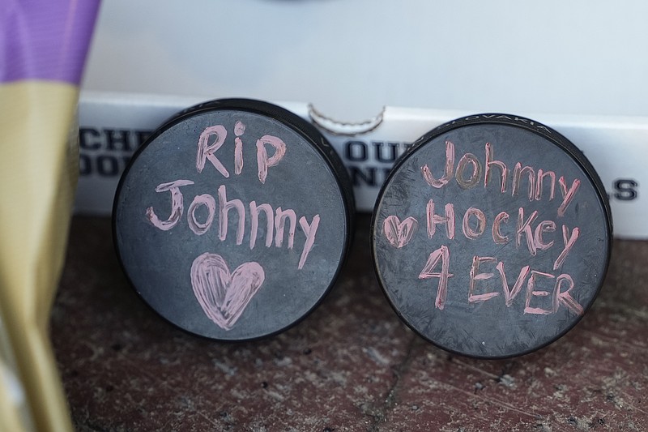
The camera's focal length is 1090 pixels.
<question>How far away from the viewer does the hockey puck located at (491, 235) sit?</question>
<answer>Approximately 34.9 cm.</answer>
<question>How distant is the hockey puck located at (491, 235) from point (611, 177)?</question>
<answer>Just about 5.6 cm.</answer>
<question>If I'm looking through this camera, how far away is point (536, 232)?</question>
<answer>34.7 cm from the camera.</answer>
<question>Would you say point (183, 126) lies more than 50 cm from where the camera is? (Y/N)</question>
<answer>N.</answer>
